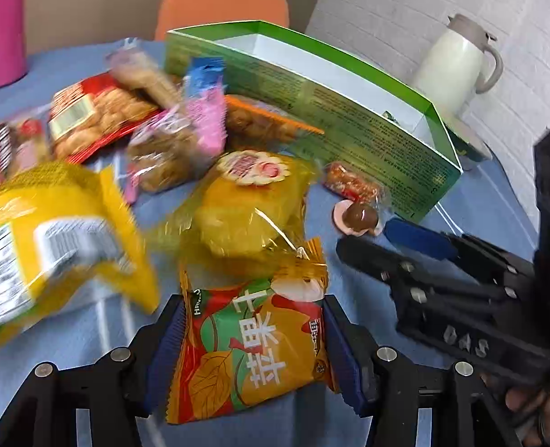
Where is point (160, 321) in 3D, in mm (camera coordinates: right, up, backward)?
(-39, -34, -86)

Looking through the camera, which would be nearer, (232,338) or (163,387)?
(163,387)

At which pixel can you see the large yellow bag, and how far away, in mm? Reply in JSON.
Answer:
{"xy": [40, 244], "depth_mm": 76}

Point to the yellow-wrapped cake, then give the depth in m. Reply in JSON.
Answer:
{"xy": [247, 212], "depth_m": 0.110}

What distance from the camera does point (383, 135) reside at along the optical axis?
0.195 meters

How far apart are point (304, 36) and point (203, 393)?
41.9cm

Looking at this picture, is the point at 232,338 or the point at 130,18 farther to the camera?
the point at 130,18

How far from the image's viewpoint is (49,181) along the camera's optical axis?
9.3cm

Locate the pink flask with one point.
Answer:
(1, 9)

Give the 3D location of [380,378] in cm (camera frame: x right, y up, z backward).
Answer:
(3.1, -4.4, -6.7)

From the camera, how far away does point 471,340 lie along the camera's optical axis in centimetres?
8.5

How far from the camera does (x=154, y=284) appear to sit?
0.121 metres

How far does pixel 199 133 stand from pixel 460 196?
34.3 cm

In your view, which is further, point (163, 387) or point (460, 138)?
point (460, 138)

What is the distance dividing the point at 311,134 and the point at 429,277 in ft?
0.490

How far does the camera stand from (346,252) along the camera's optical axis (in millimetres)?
159

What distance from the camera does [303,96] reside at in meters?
0.199

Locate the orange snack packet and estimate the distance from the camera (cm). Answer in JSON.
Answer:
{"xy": [252, 353], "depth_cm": 10.1}

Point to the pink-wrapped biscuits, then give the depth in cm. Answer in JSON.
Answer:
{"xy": [180, 135], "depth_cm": 14.0}

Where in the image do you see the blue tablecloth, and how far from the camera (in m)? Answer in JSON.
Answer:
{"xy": [53, 343], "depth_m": 0.092}

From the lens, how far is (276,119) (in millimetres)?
169

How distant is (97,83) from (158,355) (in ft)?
0.626

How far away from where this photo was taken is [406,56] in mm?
621
